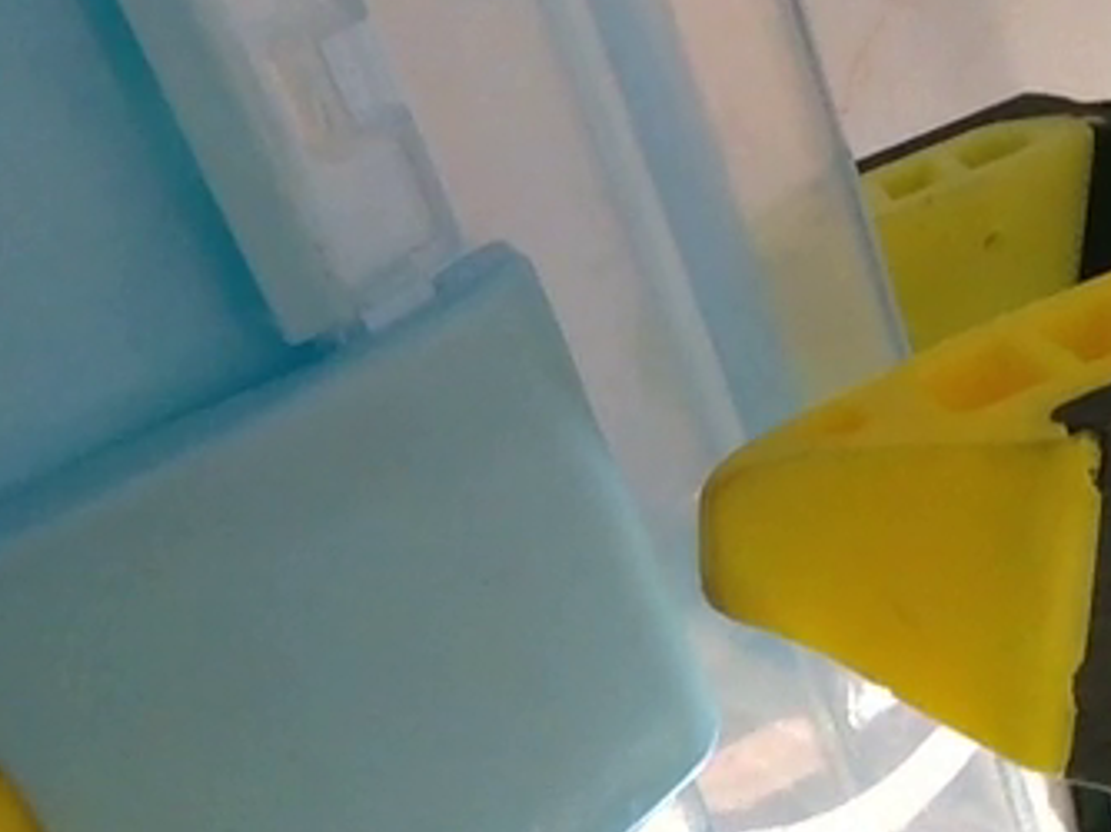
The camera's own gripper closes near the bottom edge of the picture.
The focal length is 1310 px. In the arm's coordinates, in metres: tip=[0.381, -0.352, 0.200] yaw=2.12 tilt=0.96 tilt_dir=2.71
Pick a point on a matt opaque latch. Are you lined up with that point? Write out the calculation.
Matt opaque latch: at (297, 667)
Where the gripper would land, going straight down: (548, 759)
Gap right in the image ≈ -0.018 m
Gap up in the image ≈ 0.010 m
Image right, in the arm's axes = (cos(yaw), sin(yaw)) = (cos(2.12), sin(2.12)) = (-0.522, 0.853)
Image up, in the arm's axes = (-sin(yaw), cos(yaw)) = (-0.853, -0.522)
Move = gap right × image right + gap up × image up = -0.018 × (-0.522, 0.853) + 0.010 × (-0.853, -0.522) = (0.001, -0.021) m
Goal = tip + move = (0.381, -0.352) + (0.001, -0.021) = (0.382, -0.373) m
Length of the move = √(0.001² + (-0.021)²) = 0.021 m
Lined up (within 0.02 m)? 0.021 ≥ 0.02, so no
